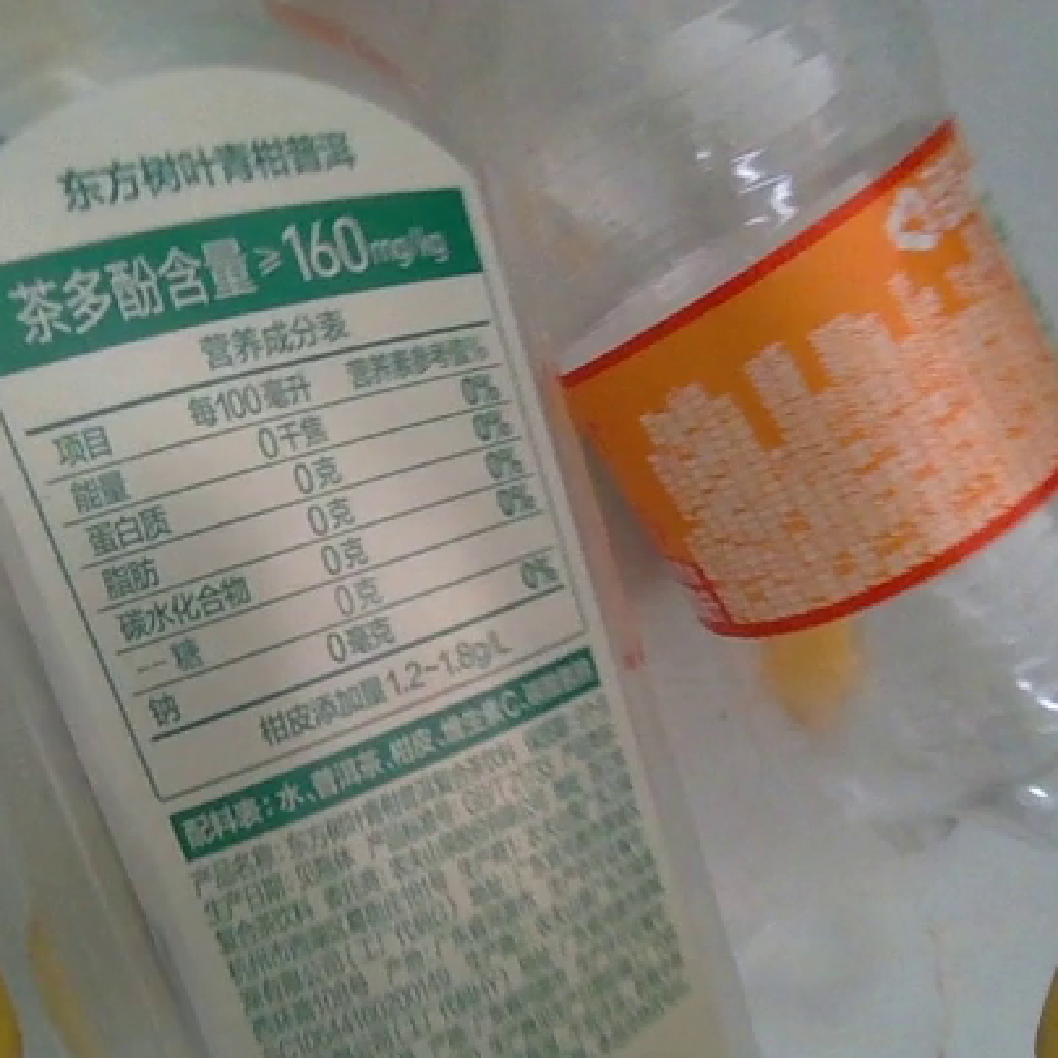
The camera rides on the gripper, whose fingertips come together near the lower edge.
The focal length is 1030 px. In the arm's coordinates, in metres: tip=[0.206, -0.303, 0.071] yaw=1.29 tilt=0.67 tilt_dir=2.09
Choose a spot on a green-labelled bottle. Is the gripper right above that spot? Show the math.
Green-labelled bottle: pixel (322, 785)
Spot straight below the gripper: (522, 1007)
Error right in the image: about -0.021 m
Error up in the image: about 0.023 m
Image right, in the arm's axes = (cos(yaw), sin(yaw)) = (cos(1.29), sin(1.29)) = (0.277, 0.961)
Image up, in the arm's axes = (-sin(yaw), cos(yaw)) = (-0.961, 0.277)
Move = error right * image right + error up * image up = -0.021 * (0.277, 0.961) + 0.023 * (-0.961, 0.277) = (-0.028, -0.014) m
New position = tip + move = (0.206, -0.303) + (-0.028, -0.014) = (0.178, -0.317) m
Distance to move = sqrt((-0.028)^2 + (-0.014)^2) = 0.031 m
Lined up (within 0.02 m)? 0.031 >= 0.02, so no
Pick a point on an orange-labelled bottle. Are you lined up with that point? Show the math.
Orange-labelled bottle: pixel (847, 393)
Spot straight below the gripper: (522, 1007)
Error right in the image: about 0.040 m
Error up in the image: about 0.059 m
Image right, in the arm's axes = (cos(yaw), sin(yaw)) = (cos(1.29), sin(1.29)) = (0.277, 0.961)
Image up, in the arm's axes = (-sin(yaw), cos(yaw)) = (-0.961, 0.277)
Move = error right * image right + error up * image up = 0.040 * (0.277, 0.961) + 0.059 * (-0.961, 0.277) = (-0.046, 0.055) m
New position = tip + move = (0.206, -0.303) + (-0.046, 0.055) = (0.160, -0.248) m
Distance to move = sqrt((-0.046)^2 + 0.055^2) = 0.072 m
Lined up (within 0.02 m)? 0.072 >= 0.02, so no
